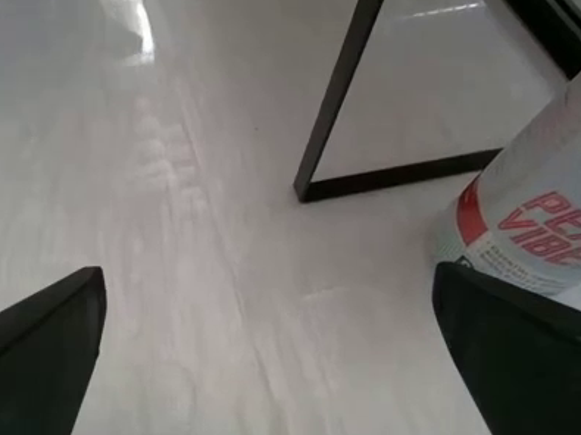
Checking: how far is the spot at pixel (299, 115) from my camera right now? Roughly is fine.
The depth is 270 mm.
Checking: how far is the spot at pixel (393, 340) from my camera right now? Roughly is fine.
The depth is 217 mm.
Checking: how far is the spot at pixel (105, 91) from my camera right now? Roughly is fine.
The depth is 253 mm.
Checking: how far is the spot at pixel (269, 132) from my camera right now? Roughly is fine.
The depth is 261 mm.
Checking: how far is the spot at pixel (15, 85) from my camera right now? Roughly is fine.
The depth is 243 mm.
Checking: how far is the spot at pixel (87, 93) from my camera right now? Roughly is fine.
The depth is 250 mm.
